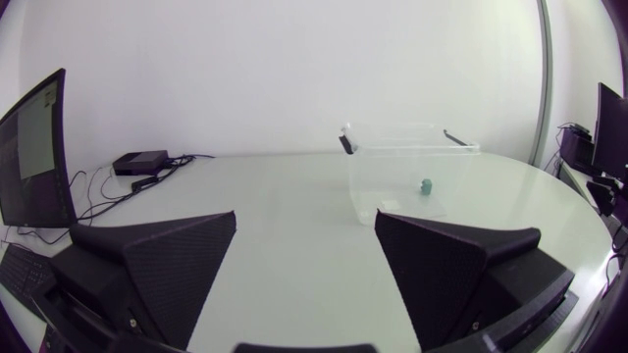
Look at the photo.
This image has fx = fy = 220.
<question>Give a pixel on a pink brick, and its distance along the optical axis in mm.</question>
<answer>This photo doesn't show any pink brick.</answer>
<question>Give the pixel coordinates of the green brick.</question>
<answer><426, 184></answer>
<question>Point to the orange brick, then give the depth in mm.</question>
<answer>I don't see any orange brick in this image.</answer>
